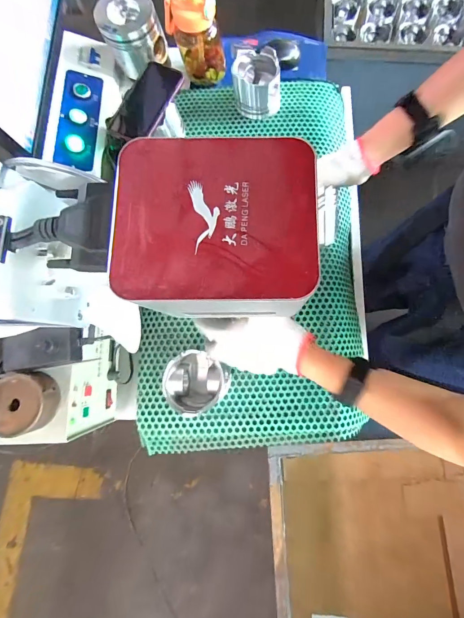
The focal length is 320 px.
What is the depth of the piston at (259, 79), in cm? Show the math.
Opposite edges: (254, 48), (254, 119)
Real size ≈ 14.2 cm
Apparent size = 119 − 48 = 71 px
Distance = focal length × real size / apparent size = 320 × 14.2 / 71 = 64.0 cm
